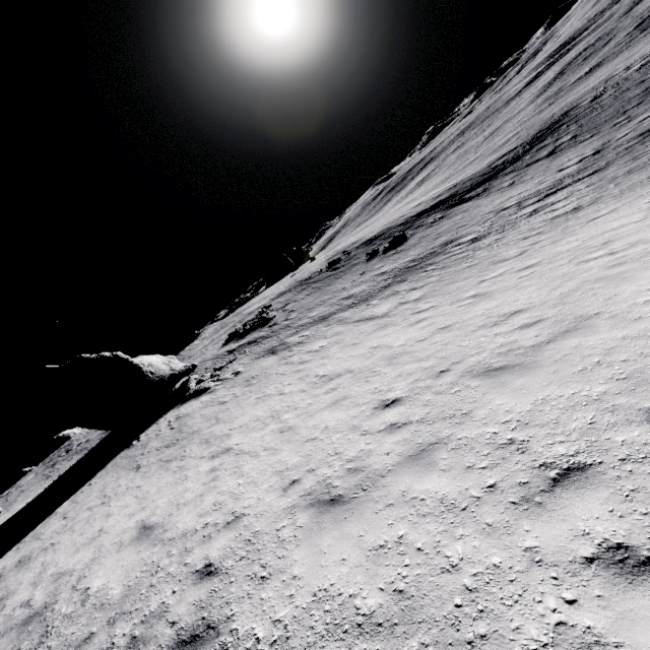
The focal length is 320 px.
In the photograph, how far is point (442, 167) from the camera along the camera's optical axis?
68875mm

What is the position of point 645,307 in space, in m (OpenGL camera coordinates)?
(5.89, 0.33, -5.98)

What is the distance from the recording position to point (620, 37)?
42.6 meters

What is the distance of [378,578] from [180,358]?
42106 millimetres

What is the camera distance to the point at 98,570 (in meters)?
7.61

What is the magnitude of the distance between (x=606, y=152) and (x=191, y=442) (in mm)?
27926

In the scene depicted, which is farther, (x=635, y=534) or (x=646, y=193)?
(x=646, y=193)

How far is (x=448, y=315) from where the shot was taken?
11.6 meters

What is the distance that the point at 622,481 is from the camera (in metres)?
3.36

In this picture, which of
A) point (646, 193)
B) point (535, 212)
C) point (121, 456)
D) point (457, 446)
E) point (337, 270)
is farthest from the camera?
point (337, 270)

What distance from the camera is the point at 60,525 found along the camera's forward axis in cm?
1184

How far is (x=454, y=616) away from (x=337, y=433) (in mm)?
4732

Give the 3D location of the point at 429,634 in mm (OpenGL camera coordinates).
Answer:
(979, -2909, -3057)

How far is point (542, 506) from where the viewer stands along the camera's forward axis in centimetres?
357

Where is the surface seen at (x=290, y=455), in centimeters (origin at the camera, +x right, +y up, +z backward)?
(-83, -317, -788)

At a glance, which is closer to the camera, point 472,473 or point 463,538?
point 463,538

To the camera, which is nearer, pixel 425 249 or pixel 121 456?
pixel 121 456

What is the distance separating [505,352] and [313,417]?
5.20 metres

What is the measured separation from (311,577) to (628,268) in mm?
9472

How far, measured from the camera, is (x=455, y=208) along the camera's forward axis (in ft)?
100

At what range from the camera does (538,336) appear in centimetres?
707

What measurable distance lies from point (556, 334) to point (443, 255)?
15.6 metres

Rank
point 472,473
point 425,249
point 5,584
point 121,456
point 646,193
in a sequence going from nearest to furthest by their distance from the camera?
point 472,473, point 5,584, point 646,193, point 121,456, point 425,249
